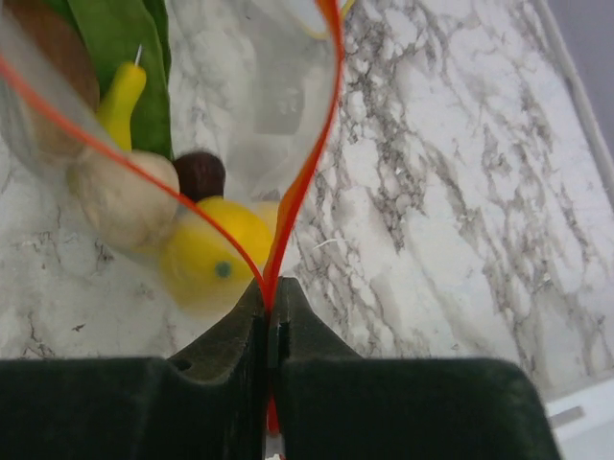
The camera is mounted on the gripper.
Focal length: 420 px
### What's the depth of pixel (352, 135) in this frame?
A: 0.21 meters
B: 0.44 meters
B

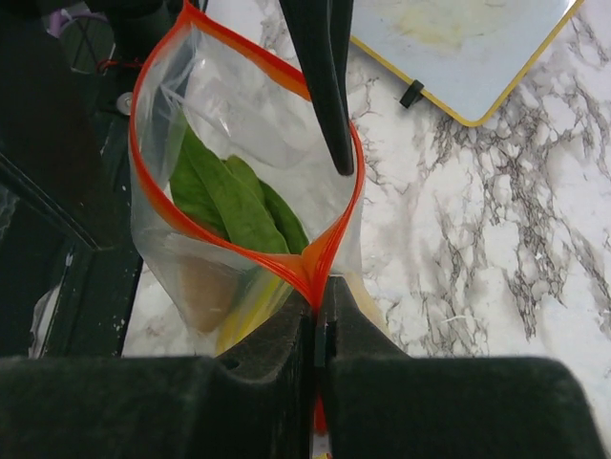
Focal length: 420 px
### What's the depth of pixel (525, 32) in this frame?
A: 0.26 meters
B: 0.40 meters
B

